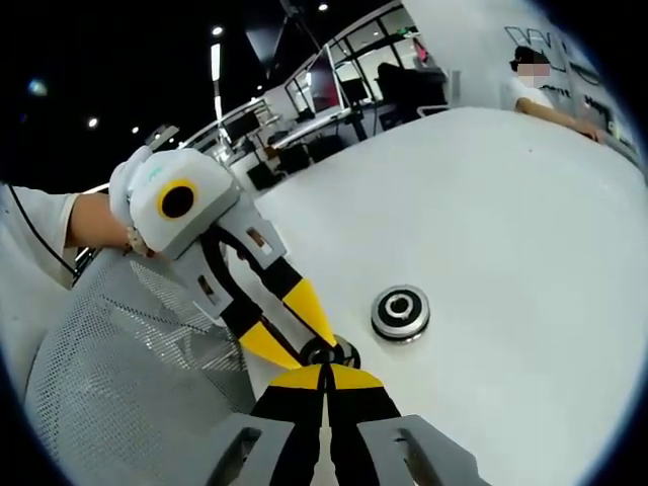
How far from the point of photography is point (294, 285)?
5.27 inches

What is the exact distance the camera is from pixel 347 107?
543mm

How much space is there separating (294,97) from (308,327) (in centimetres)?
582.6

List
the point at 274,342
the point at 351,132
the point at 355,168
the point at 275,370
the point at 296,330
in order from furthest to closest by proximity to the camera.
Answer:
the point at 351,132, the point at 355,168, the point at 296,330, the point at 275,370, the point at 274,342

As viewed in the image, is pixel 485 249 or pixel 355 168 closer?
pixel 485 249

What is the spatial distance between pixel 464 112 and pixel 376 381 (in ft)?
3.052

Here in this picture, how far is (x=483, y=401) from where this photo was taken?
3.19 inches

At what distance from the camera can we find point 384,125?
1.677 m

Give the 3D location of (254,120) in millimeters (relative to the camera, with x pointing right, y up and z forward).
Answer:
(-1163, 2201, 2822)

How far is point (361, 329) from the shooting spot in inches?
6.23

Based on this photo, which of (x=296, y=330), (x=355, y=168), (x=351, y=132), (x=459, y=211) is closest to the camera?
(x=296, y=330)

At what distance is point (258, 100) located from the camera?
4.070 metres

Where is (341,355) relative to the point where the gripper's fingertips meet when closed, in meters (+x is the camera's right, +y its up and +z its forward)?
(0.006, -0.002, 0.003)

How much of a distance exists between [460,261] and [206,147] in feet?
18.838

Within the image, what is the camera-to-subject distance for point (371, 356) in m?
0.139

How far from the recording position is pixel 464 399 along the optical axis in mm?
89

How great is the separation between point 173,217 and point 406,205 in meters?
0.249

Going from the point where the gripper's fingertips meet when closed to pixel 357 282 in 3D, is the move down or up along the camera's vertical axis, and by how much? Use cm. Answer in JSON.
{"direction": "up", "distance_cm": 3.8}

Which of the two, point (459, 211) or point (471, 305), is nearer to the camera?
point (471, 305)

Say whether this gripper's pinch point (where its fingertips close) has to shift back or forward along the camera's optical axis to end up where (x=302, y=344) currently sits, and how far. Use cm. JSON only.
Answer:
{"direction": "forward", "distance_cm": 4.2}

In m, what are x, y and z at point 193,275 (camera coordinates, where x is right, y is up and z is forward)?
(-0.096, -0.014, 0.134)

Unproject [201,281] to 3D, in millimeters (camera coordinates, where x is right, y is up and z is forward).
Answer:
(-90, -18, 136)

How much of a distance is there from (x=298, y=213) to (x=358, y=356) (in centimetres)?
27.4

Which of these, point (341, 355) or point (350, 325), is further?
point (350, 325)

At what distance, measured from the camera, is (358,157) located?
18.62 inches

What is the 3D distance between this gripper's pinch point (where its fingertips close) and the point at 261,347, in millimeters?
45

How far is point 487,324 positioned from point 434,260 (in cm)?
7.7
